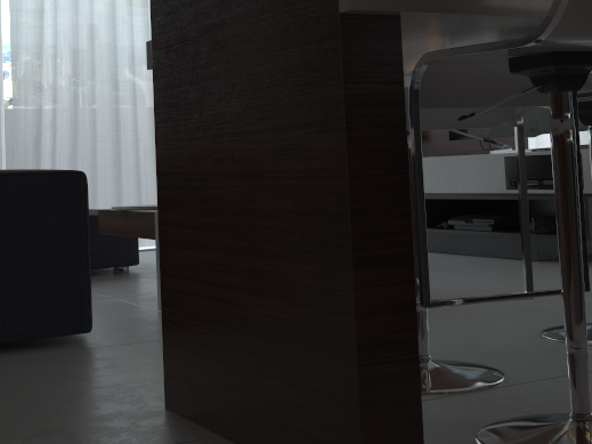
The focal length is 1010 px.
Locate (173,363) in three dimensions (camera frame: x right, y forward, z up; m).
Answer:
(-0.25, 2.05, -0.28)

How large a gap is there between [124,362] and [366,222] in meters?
1.33

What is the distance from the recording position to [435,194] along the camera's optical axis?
208 inches

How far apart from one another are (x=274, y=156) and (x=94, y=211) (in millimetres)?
3670

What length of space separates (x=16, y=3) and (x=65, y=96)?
2.13 feet

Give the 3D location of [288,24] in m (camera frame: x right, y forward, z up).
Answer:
(-0.01, 1.57, 0.31)

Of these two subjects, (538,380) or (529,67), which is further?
(538,380)

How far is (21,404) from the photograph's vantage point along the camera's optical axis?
2.19 metres

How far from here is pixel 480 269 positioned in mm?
4511

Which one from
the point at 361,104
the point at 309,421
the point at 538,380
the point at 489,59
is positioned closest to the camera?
the point at 361,104

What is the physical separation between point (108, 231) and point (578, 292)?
2620 mm

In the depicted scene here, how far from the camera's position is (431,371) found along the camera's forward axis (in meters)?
2.28

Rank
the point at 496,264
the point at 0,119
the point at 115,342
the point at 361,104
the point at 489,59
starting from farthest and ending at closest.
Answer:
the point at 0,119
the point at 496,264
the point at 115,342
the point at 489,59
the point at 361,104

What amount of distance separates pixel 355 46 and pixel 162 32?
2.21 feet

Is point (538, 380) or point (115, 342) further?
point (115, 342)

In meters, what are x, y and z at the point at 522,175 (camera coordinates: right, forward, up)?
(0.48, 2.16, 0.10)

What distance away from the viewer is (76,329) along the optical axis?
2.91m

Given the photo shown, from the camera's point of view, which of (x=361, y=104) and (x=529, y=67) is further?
(x=529, y=67)

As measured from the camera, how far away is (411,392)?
1518 millimetres

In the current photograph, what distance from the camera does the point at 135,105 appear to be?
6433 millimetres

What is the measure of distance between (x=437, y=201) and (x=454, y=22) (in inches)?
157

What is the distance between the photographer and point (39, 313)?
2850mm

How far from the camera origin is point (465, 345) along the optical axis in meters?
2.71
